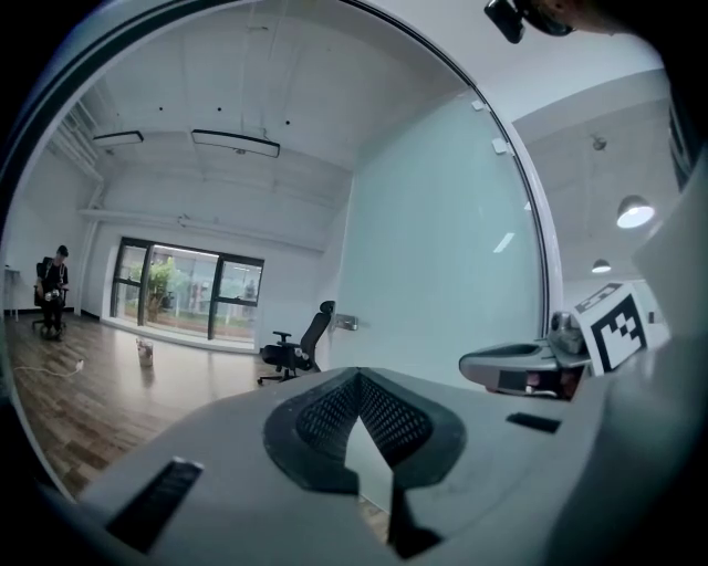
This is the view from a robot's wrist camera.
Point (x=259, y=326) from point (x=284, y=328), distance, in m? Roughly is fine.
0.5 m.
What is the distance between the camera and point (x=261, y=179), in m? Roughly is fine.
2.7 m.
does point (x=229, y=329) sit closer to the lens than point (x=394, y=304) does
No.
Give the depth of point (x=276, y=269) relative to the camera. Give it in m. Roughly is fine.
3.0 m.
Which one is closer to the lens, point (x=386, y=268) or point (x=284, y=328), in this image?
Point (x=386, y=268).
